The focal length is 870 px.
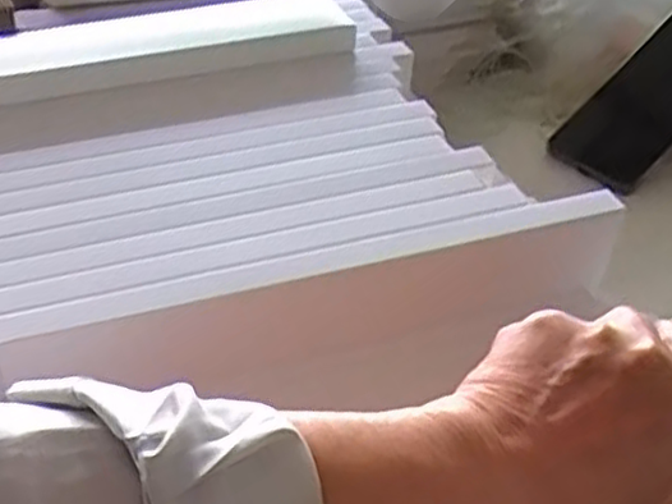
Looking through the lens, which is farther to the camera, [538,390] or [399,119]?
[399,119]

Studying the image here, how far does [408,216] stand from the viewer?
432 millimetres

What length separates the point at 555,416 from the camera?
0.323 m

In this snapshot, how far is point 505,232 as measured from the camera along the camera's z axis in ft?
1.406

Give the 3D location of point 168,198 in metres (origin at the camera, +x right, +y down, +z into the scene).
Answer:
(-0.085, -0.027, 0.434)

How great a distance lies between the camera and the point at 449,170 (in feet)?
1.529

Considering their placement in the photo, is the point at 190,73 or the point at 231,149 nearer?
the point at 231,149

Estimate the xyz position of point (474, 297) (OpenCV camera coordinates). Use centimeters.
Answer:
(6.9, 2.3, 44.2)

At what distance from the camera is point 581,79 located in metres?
0.698

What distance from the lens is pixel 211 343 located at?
1.302 ft

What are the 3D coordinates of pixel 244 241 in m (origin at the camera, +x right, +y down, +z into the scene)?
(-0.044, -0.005, 0.414)

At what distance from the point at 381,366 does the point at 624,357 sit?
13.8cm

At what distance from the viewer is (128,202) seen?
0.431 m

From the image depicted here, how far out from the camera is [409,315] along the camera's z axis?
428mm

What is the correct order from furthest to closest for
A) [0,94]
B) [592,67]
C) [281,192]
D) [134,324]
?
[592,67], [0,94], [281,192], [134,324]

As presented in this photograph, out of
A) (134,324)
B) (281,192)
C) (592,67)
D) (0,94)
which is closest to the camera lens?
(134,324)

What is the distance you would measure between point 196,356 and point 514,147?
13.97 inches

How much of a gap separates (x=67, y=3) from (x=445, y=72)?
303mm

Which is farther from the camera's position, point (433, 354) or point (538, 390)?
point (433, 354)

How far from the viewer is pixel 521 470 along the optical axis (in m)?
0.312

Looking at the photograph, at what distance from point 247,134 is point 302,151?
0.034 m

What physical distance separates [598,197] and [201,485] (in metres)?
0.270
